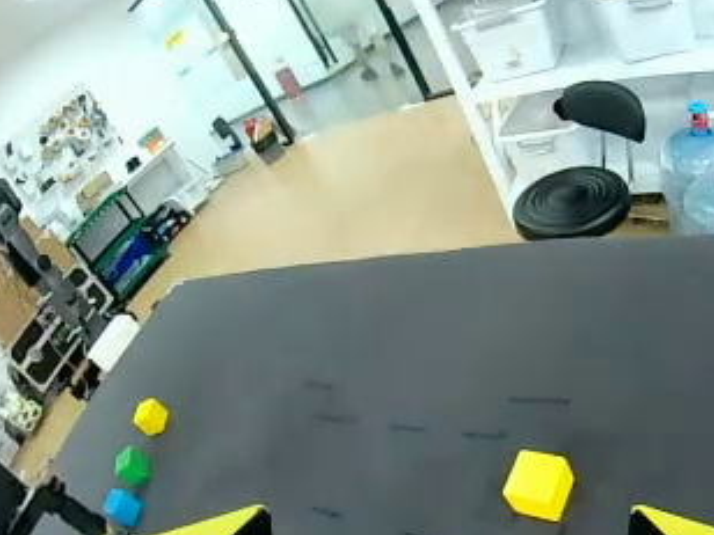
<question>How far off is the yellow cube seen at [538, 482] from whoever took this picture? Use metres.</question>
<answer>0.241 metres</answer>
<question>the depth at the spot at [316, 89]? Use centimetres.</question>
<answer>423.3 centimetres</answer>
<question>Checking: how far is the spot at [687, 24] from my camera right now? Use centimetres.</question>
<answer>99.1 centimetres</answer>
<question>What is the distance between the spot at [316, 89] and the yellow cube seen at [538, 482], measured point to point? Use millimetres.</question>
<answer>4382 millimetres</answer>
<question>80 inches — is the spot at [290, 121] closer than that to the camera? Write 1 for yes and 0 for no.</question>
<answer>0</answer>
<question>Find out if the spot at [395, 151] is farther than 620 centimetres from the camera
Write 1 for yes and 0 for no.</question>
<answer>0</answer>
